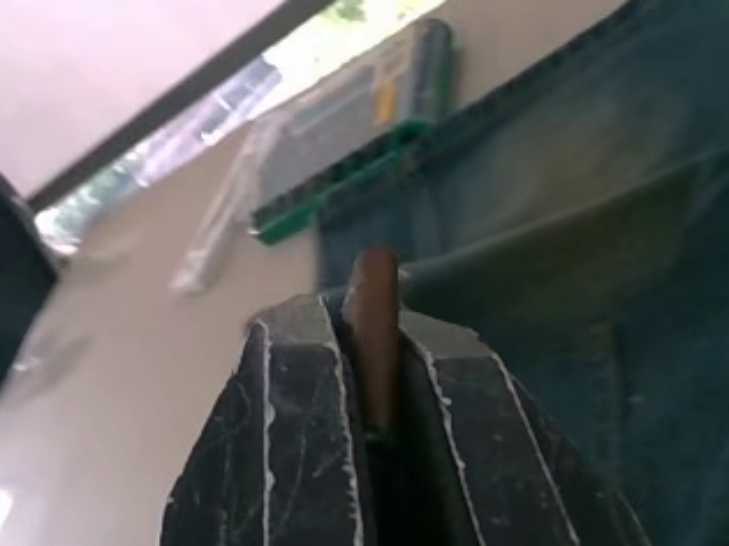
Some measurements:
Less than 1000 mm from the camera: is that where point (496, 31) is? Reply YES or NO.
YES
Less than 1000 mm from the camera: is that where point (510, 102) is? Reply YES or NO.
YES
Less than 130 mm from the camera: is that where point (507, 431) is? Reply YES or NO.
YES
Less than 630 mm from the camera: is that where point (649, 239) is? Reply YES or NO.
YES
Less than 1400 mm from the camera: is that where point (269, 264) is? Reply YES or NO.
YES
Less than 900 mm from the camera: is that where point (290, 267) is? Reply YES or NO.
YES
